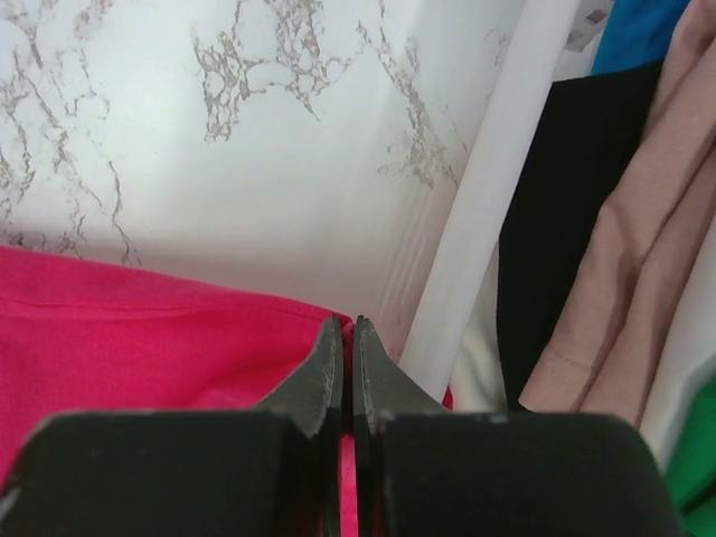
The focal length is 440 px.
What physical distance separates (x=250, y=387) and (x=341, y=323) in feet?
0.198

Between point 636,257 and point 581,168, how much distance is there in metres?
0.037

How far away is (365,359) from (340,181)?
0.468ft

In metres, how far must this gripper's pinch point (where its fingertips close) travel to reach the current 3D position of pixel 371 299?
0.090

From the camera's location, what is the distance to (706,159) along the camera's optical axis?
13.7 centimetres

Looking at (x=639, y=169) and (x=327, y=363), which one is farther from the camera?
(x=639, y=169)

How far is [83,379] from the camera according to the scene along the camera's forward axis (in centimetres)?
18.0

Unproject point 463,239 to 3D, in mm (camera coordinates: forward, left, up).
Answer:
(135, -33, 9)

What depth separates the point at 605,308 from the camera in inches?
6.23

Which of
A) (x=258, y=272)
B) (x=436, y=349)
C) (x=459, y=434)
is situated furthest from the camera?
(x=258, y=272)

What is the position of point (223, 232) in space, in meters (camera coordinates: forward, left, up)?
(0.218, 0.066, 0.019)

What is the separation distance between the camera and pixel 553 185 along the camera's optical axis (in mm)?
161

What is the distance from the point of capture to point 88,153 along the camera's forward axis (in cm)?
20.3

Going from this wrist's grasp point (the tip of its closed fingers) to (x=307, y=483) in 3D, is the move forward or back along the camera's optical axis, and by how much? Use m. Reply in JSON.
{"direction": "back", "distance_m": 0.098}

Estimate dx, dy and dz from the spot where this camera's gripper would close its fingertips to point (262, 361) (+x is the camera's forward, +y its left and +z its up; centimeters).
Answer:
(2.5, 3.5, -1.6)

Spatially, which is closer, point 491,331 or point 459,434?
point 459,434

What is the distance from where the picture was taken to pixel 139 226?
8.25 inches

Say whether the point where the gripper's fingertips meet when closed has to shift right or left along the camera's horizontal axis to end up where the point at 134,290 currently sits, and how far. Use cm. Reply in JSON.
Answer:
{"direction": "left", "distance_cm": 8.5}

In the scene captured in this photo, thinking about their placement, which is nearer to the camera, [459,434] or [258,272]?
[459,434]

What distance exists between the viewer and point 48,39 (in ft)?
0.643

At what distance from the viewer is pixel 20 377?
18.0cm

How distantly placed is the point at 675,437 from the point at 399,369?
0.110m

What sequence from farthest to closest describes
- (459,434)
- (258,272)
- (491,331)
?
1. (258,272)
2. (491,331)
3. (459,434)

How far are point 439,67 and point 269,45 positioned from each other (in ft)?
0.299

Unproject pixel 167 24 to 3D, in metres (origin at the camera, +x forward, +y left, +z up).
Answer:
(0.206, 0.090, 0.117)

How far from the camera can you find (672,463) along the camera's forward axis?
144 millimetres

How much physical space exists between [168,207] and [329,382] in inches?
6.19
